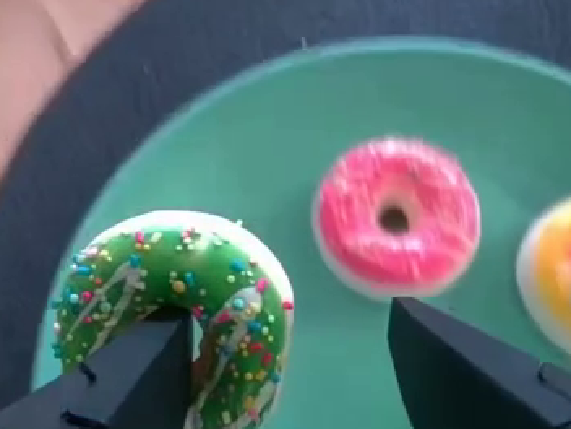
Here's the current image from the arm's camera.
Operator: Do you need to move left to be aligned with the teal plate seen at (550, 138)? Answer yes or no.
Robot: No
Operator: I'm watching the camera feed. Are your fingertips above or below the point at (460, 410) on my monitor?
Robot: Above
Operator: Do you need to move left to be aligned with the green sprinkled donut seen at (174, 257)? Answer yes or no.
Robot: Yes
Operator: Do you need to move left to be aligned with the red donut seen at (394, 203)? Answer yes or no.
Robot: No
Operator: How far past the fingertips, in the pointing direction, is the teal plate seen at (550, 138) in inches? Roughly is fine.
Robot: 3
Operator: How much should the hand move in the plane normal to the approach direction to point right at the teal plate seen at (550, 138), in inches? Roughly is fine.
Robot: right 3 and up 1
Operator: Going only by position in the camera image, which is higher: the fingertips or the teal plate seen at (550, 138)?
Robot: The teal plate seen at (550, 138)
